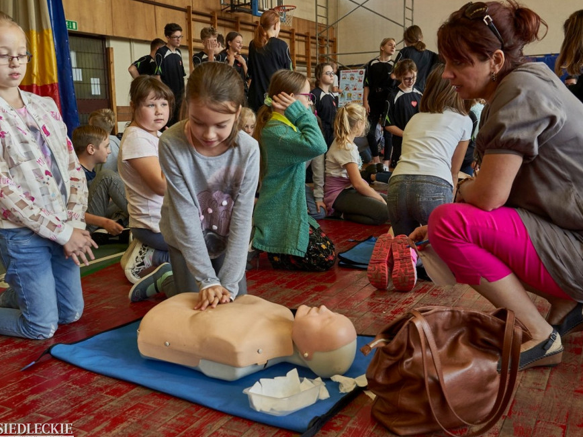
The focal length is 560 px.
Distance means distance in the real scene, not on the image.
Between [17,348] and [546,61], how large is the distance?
35.8ft

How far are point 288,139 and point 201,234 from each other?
99 centimetres

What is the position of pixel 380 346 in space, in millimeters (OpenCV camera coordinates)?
(230, 329, 1437)

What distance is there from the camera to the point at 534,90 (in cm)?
161

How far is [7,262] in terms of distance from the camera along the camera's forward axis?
6.98 ft

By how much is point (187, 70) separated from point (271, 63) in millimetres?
4256

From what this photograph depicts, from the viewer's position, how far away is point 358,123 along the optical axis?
13.1ft

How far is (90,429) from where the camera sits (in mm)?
1523

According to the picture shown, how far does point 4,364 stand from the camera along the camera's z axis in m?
1.93

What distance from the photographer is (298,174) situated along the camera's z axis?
2.98 m

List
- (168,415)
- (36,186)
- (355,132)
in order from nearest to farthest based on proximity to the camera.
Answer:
(168,415)
(36,186)
(355,132)

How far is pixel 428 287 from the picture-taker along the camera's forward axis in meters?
2.74

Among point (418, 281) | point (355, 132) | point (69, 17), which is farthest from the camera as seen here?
point (69, 17)

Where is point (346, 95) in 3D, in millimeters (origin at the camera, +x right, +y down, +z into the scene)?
(1023, -2296, 10413)

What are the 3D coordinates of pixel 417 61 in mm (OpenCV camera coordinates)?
(1397, -1744, 6186)

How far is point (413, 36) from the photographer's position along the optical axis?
6.21 metres

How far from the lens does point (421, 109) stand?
3.06 meters

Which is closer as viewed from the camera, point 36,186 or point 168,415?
point 168,415

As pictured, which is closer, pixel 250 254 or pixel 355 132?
pixel 250 254

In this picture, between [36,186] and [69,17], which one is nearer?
[36,186]

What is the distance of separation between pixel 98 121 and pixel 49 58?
1538mm

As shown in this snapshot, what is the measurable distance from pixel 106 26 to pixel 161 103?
18.3ft

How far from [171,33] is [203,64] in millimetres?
4580
